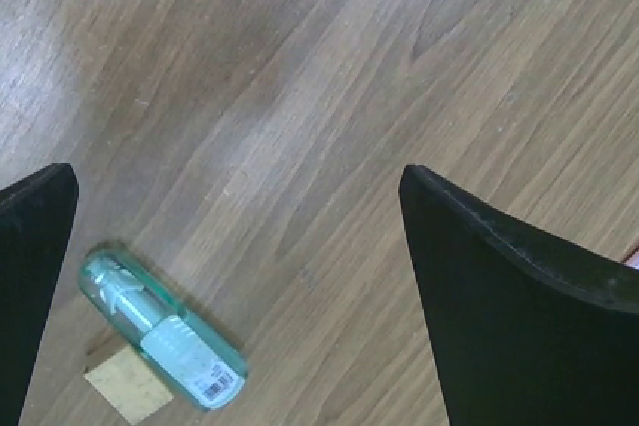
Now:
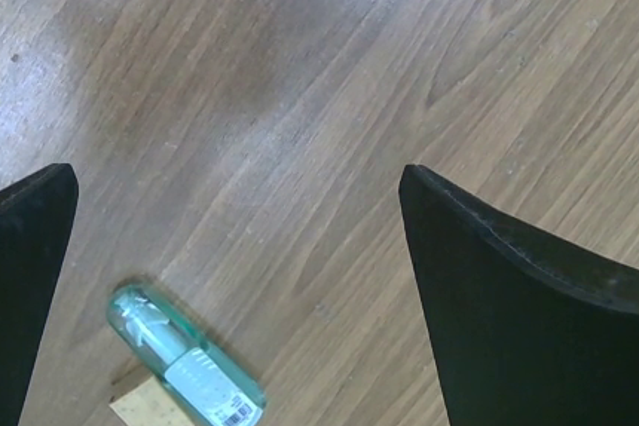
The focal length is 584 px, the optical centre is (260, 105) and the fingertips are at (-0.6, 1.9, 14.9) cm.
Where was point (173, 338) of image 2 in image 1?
[149, 306]
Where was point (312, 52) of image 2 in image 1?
[290, 2]
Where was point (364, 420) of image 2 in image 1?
[352, 389]
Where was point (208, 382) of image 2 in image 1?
[187, 350]
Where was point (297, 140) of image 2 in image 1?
[276, 96]
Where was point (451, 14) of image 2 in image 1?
out of view
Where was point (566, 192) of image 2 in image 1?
[560, 150]
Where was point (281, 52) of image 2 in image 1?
[256, 2]
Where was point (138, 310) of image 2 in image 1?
[112, 277]
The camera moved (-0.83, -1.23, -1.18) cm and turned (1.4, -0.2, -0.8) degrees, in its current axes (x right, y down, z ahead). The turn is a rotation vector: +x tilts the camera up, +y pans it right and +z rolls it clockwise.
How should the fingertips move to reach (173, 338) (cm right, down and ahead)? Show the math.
Same point in image 1: (149, 306)
Lens distortion: small
With the camera's turn undone = (149, 306) rotated by (-1.4, 0.2, 0.8) degrees = (147, 320)
Disparity in x = 147 − 173 = -26 px
Pixels from centre = 147 − 260 = -113 px
Depth = (focal length × move right − pixels from centre × move ahead) ÷ disparity = (584 × (-0.83) − (-113) × (-1.18)) ÷ (-26) = (-484.72 − 133.34) ÷ (-26) = -618.06 ÷ (-26) = 23.8 cm
Right of the camera = (x − centre x) × depth ÷ focal length = (173 − 260) × 23.8 ÷ 584 = -3.5 cm
Down from the camera = (y − centre y) × depth ÷ focal length = (338 − 105) × 23.8 ÷ 584 = 9.5 cm
Offset = (right, down, depth) − fingertips = (-3.5, 9.5, 23.8) − (-0.6, 1.9, 14.9) = (-2.9, 7.6, 8.9) cm
Between the fingers? no
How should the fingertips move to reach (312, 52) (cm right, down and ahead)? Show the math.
Same point in image 1: (290, 2)
Lens distortion: small
With the camera's turn undone = (290, 2) rotated by (-1.4, 0.2, 0.8) degrees = (293, 17)
Disparity in y = 17 − 52 = -35 px
Pixels from centre = 17 − 105 = -88 px
Depth = (focal length × move down − pixels from centre × move ahead) ÷ disparity = (584 × (-1.23) − (-88) × (-1.18)) ÷ (-35) = (-718.32 − 103.84) ÷ (-35) = -822.16 ÷ (-35) = 23.5 cm
Right of the camera = (x − centre x) × depth ÷ focal length = (312 − 260) × 23.5 ÷ 584 = 2.1 cm
Down from the camera = (y − centre y) × depth ÷ focal length = (52 − 105) × 23.5 ÷ 584 = -2.1 cm
Offset = (right, down, depth) − fingertips = (2.1, -2.1, 23.5) − (-0.6, 1.9, 14.9) = (2.7, -4.0, 8.6) cm
Between the fingers? no
